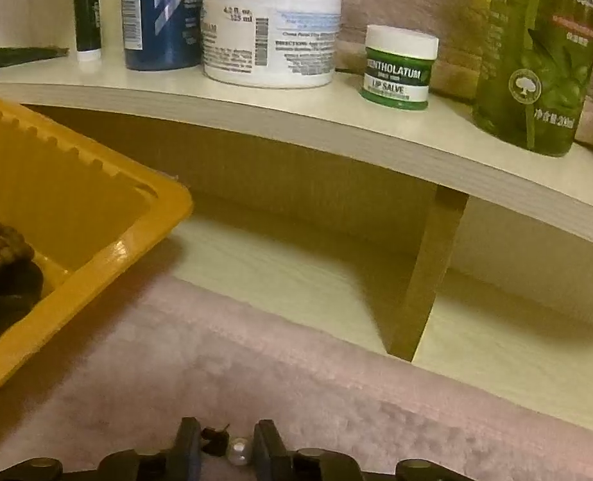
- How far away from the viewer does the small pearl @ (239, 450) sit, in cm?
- ~15.6 cm
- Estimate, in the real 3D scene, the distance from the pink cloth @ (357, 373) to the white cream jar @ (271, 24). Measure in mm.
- ~153 mm
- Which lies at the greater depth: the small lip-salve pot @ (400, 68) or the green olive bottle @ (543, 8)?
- The small lip-salve pot
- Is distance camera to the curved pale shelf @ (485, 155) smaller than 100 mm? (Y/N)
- N
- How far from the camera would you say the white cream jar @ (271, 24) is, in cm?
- ~19.0 cm
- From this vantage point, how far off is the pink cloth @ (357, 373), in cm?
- ~19.9 cm
